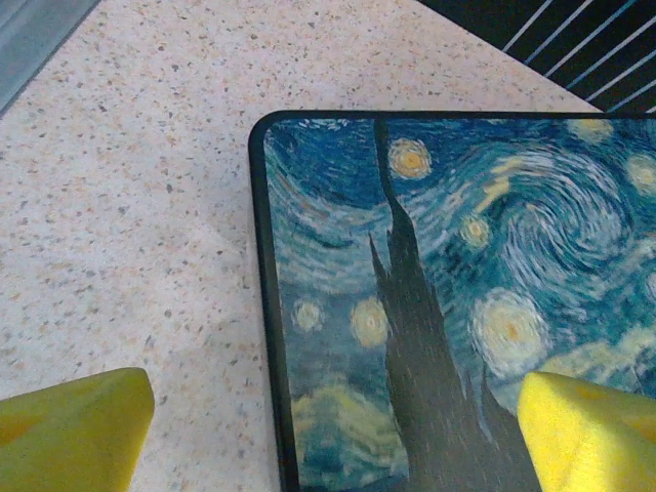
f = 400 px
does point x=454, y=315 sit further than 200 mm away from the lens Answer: no
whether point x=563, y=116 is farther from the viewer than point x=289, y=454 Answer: yes
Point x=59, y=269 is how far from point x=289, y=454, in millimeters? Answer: about 150 mm
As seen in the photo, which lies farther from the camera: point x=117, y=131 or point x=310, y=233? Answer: point x=117, y=131
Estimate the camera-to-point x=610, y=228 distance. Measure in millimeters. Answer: about 164 mm
